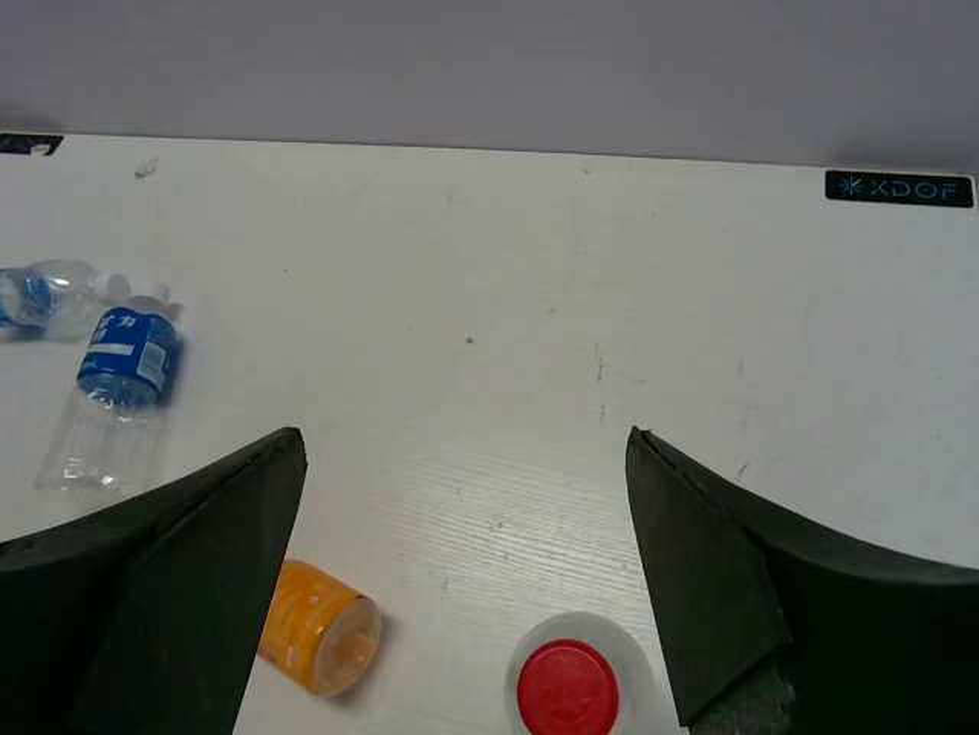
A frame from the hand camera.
Seen from the wrist camera, the red cap at (566, 685) is offset from the fingertips by 3.0 cm right.
